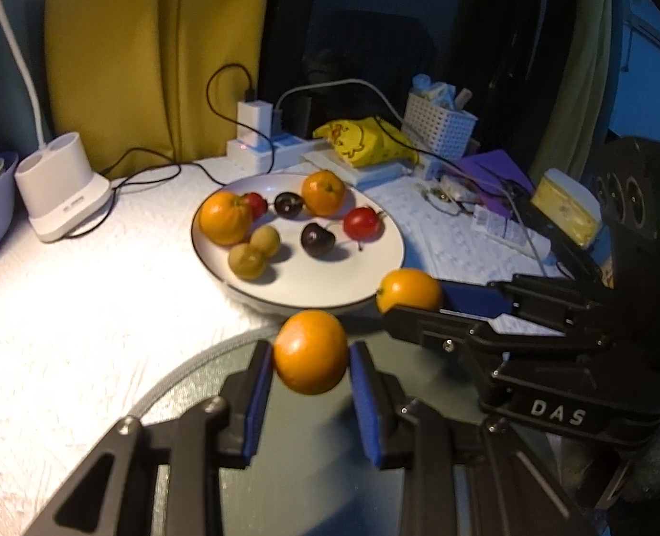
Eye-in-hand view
How far does the camera sit from the spot at pixel [115, 292] in inches? Reply in plain English. Answer: Looks like 7.1 inches.
How much distance lies between the spot at pixel [458, 311] and the spot at pixel [385, 291], point to point in inches? Reply in plain English. Answer: They're about 2.0 inches apart.
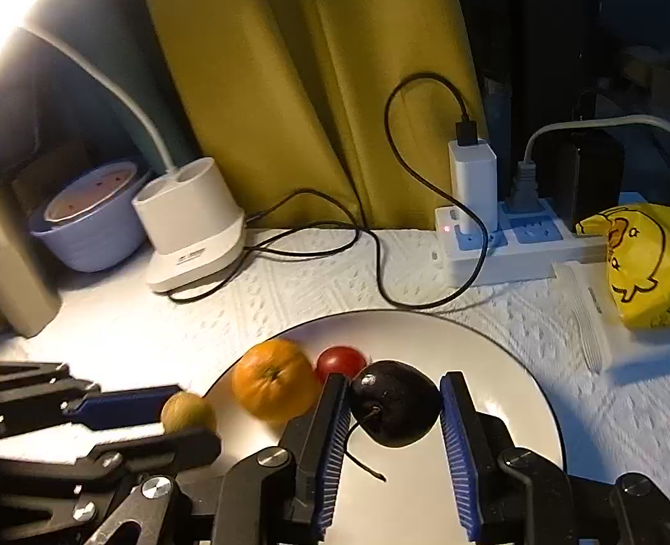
How far does the camera sit from the spot at pixel [284, 74] in inches? Reply in plain English. Answer: Looks like 10.2 inches.
How much distance lies between the spot at pixel [176, 346] and the spot at pixel [113, 279], point to point in inches? Reply in plain English. Answer: They're about 6.3 inches apart.
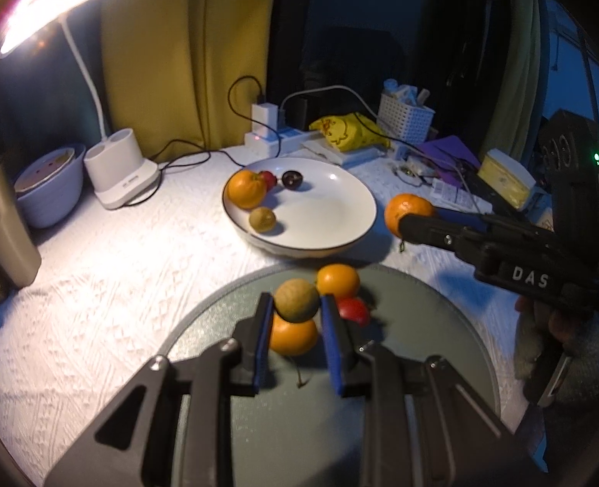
How far does the camera sit from the spot at pixel [324, 442] in inches? Reply in plain English. Answer: Looks like 4.7 inches.
How much distance lies between the spot at pixel [255, 81] and the spot at pixel [415, 185], point to point in inches? Reply in plain English. Answer: They're about 12.8 inches apart.
